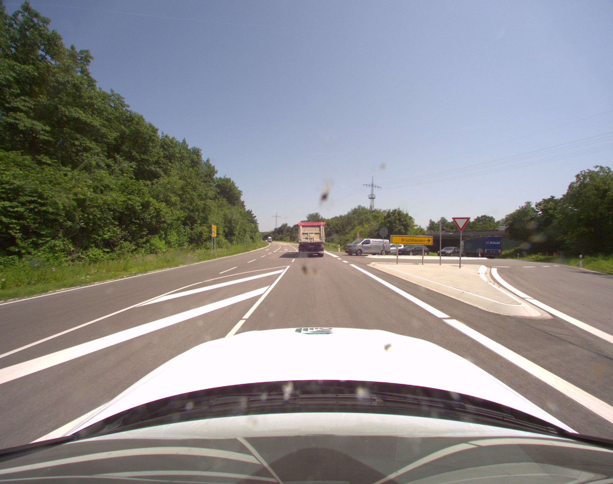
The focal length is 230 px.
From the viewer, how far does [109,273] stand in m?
12.6

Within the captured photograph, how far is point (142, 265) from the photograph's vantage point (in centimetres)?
1561

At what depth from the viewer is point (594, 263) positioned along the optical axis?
19.3 meters

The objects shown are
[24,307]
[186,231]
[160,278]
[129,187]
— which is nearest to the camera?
[24,307]

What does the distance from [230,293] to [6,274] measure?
9607mm

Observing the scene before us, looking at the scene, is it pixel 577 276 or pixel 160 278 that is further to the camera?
pixel 577 276

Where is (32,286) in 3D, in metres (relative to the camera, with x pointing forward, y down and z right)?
(9.20, 1.83, -11.15)

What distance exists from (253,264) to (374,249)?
14.1 m

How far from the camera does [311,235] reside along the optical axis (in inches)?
838

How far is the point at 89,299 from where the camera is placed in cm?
656

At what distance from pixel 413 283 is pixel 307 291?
3.80m

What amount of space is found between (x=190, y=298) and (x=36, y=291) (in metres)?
6.02

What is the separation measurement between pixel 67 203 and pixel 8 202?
2.04 metres

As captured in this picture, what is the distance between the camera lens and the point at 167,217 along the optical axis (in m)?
21.5

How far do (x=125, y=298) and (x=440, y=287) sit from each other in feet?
30.5

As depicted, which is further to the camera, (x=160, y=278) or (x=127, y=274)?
(x=127, y=274)

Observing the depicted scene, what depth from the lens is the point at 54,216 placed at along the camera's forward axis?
12.1 m

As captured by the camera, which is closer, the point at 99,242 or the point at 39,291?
the point at 39,291

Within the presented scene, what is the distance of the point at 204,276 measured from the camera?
34.9 feet

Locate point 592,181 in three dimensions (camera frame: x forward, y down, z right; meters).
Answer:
(26.76, -6.87, 32.85)

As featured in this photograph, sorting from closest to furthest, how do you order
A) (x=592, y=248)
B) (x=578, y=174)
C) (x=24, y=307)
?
(x=24, y=307) → (x=578, y=174) → (x=592, y=248)

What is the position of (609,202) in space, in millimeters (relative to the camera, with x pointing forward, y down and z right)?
(24466, -4049, 31816)

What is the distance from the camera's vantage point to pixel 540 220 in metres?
48.7
